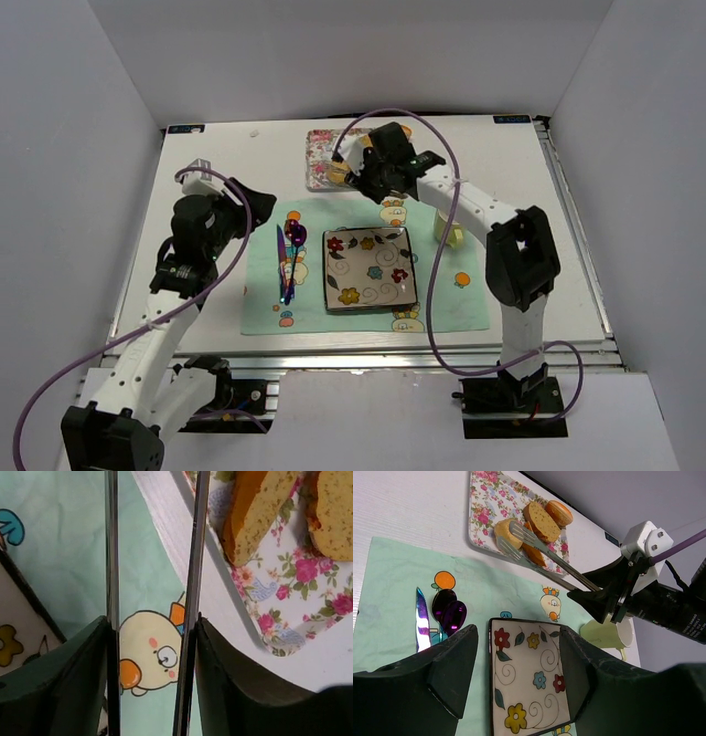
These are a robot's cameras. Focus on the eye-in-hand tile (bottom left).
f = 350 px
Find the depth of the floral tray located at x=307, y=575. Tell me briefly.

Roughly 31.4 cm.

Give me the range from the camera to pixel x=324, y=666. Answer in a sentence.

Its depth is about 34.7 cm.

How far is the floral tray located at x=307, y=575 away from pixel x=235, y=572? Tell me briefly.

About 7.7 cm apart.

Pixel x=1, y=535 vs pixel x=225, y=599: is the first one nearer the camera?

yes

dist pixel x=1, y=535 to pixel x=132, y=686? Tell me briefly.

Roughly 15.0 cm.

